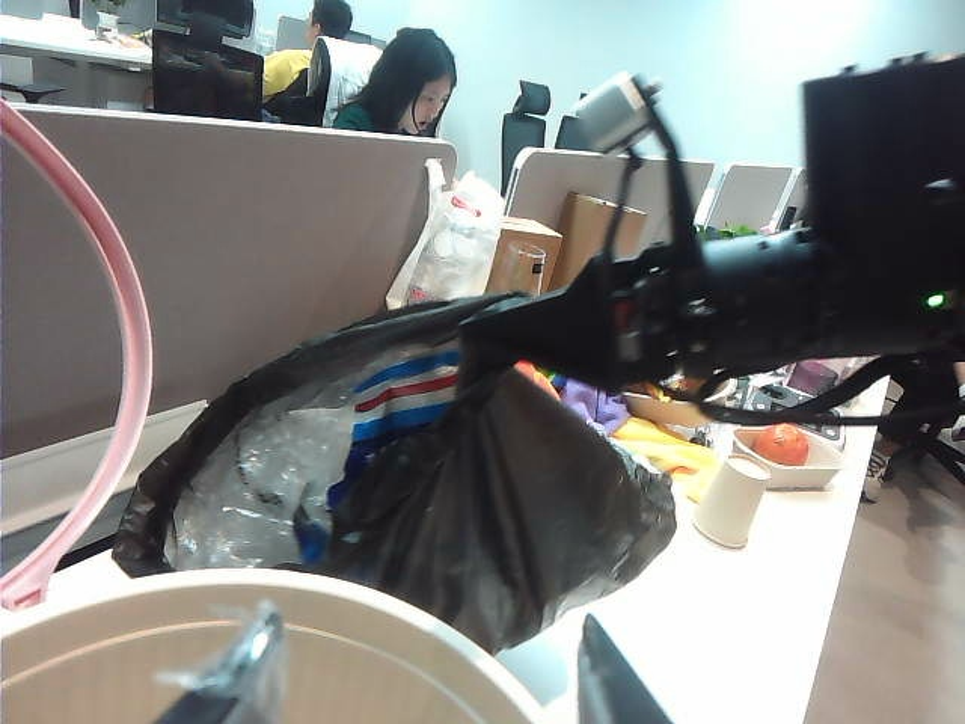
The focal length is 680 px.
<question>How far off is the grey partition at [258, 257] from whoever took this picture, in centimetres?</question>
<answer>77.2cm</answer>
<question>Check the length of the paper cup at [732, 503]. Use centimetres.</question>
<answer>11.4cm</answer>
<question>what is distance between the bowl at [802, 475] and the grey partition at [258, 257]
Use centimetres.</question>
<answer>82.4cm</answer>
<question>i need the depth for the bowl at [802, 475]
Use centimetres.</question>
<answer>103.0cm</answer>
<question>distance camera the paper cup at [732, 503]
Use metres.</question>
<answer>0.846m</answer>
